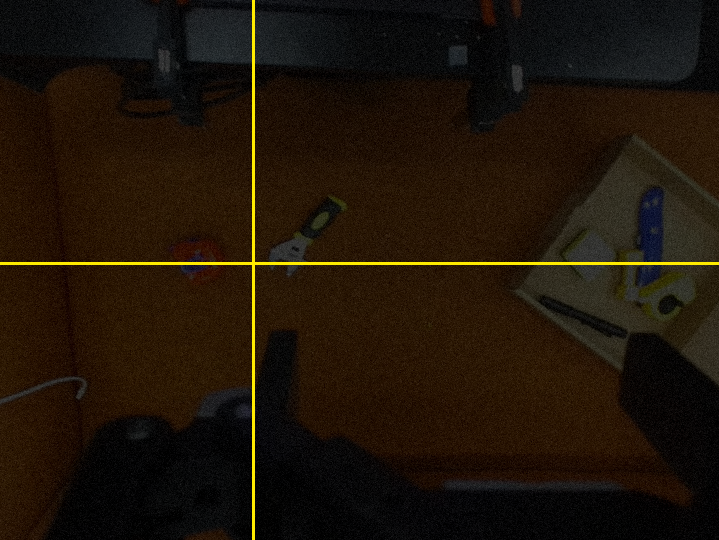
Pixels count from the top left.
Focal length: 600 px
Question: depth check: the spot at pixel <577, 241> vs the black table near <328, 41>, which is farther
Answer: the spot at pixel <577, 241>

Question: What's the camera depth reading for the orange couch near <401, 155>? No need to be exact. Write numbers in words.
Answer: seven hundred ninety-five millimetres

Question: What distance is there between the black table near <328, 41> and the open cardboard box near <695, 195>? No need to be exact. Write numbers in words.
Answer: five hundred sixty millimetres

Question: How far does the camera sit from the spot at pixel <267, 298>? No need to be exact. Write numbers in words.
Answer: seven hundred ninety-eight millimetres

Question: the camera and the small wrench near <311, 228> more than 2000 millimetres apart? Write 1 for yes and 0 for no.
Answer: 0

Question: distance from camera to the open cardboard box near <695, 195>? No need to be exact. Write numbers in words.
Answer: seven hundred ninety-four millimetres

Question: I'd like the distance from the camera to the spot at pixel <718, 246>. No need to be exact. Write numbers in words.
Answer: eight hundred forty-six millimetres

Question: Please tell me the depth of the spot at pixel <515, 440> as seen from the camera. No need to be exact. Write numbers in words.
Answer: eight hundred sixty-four millimetres

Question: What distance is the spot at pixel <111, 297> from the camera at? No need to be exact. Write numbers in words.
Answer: seven hundred eighty-one millimetres

